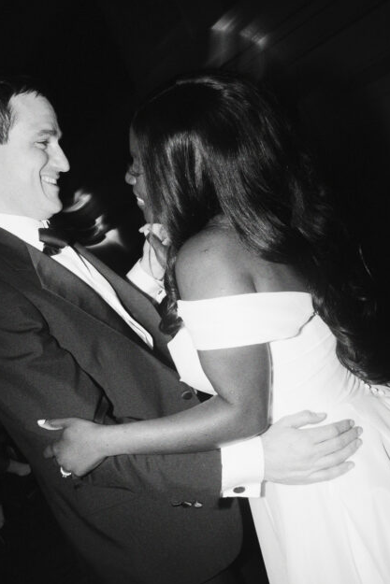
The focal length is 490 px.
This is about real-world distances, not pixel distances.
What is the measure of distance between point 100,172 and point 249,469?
4156 millimetres

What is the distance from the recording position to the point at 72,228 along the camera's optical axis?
15.3ft

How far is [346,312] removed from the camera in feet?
4.08

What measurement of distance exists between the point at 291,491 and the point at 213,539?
23cm

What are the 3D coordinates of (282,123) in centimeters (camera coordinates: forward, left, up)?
(119, -20, 39)

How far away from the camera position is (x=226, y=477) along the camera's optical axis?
1.05m

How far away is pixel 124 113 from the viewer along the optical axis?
444cm

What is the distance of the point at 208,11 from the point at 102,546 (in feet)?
11.4

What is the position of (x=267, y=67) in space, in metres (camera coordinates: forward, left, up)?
(3.28, -0.45, 1.43)

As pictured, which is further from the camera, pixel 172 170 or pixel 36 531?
pixel 36 531

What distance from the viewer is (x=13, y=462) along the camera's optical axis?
4.74 m

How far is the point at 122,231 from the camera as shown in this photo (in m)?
4.80

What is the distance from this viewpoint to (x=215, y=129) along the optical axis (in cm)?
109

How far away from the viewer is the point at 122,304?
1.50 metres

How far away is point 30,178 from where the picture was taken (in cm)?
136

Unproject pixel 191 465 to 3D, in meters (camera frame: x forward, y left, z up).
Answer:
(1.05, 0.01, -0.38)

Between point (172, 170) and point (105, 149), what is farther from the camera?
point (105, 149)

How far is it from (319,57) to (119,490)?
282 centimetres

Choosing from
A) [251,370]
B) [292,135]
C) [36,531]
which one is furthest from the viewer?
[36,531]

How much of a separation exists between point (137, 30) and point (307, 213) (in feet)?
11.7

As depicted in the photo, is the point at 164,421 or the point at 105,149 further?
the point at 105,149

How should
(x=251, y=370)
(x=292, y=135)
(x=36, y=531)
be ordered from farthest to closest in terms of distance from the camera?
(x=36, y=531), (x=292, y=135), (x=251, y=370)

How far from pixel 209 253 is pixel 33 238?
1.86 feet
